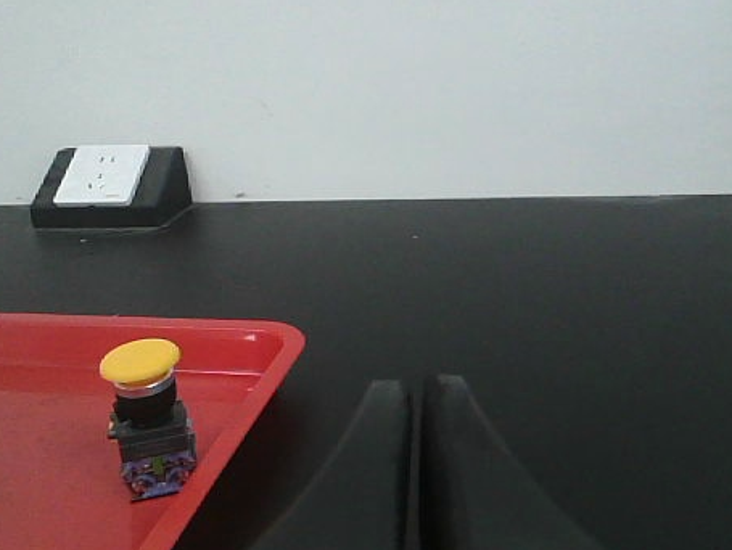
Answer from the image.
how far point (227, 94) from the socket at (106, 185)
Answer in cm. 16.4 cm
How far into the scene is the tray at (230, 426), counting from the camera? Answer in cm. 43.1 cm
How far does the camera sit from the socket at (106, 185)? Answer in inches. 34.9 in
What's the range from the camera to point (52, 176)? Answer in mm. 914 mm
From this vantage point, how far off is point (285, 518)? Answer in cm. 8.2 cm
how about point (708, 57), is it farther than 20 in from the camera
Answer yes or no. yes
